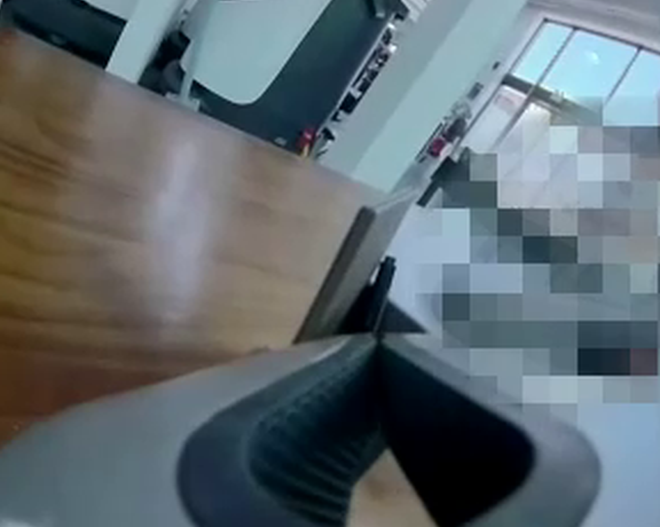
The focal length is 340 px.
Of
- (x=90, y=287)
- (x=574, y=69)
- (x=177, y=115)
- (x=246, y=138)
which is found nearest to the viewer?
(x=90, y=287)

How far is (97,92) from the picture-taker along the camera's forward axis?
0.360 meters

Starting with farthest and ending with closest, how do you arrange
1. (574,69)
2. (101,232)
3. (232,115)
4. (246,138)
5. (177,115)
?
(574,69) → (232,115) → (246,138) → (177,115) → (101,232)

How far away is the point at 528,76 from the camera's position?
5836 millimetres

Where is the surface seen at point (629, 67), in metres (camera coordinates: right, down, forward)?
(5.445, -3.215, 4.214)

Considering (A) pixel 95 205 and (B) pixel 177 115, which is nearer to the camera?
(A) pixel 95 205

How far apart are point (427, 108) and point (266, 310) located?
3.331ft

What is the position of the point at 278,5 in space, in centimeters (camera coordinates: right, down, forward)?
(-21.5, -93.6, 104.0)

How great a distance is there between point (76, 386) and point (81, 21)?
1.735 metres

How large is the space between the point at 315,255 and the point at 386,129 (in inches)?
32.08

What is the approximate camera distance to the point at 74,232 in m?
0.222

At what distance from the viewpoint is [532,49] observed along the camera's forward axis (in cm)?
576.9

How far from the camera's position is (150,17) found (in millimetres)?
798

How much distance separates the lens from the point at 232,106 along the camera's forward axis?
48.55 inches

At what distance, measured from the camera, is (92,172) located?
27.1cm

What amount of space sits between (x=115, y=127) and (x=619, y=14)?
7.646 metres

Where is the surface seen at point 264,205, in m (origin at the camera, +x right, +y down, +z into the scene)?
(-0.080, -0.069, 0.417)

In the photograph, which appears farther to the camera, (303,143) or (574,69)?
(574,69)

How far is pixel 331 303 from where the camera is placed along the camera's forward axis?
13.1 centimetres

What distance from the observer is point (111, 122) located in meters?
0.338

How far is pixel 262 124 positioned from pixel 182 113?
3.005ft

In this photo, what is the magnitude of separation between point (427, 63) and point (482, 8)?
27.4cm

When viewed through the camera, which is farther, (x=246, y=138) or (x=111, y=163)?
(x=246, y=138)
